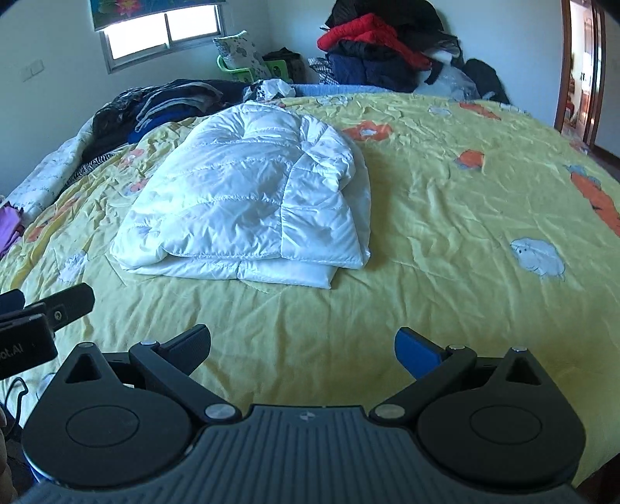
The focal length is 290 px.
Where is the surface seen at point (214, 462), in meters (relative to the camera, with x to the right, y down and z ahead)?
(-0.016, 0.037, 0.040)

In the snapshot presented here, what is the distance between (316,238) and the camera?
237mm

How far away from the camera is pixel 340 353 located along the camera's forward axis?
0.20 meters

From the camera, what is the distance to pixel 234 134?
0.36 meters

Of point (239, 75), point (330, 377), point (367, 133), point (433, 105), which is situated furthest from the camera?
point (239, 75)

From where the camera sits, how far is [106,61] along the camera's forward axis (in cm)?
131.2

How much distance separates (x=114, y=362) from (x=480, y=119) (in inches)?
30.80

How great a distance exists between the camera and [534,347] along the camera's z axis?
6.61 inches

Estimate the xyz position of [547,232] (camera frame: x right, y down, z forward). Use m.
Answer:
(0.286, -0.031, 0.253)

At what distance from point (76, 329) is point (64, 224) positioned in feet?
1.20

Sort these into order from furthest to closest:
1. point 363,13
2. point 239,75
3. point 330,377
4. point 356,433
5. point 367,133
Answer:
point 239,75 > point 363,13 > point 367,133 > point 330,377 > point 356,433

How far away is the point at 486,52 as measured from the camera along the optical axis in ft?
4.24

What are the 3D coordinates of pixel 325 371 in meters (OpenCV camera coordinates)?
(0.013, 0.080, 0.192)

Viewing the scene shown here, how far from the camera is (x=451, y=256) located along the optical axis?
0.25 metres

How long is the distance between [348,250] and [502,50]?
212.6 cm

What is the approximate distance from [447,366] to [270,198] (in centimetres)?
21.5

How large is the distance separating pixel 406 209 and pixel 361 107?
446 mm

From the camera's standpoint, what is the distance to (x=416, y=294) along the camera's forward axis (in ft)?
0.75

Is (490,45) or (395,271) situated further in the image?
(490,45)

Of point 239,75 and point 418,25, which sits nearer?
point 418,25

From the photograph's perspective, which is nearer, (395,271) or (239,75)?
(395,271)

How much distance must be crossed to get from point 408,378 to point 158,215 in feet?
0.88

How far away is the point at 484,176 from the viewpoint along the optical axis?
0.35 metres
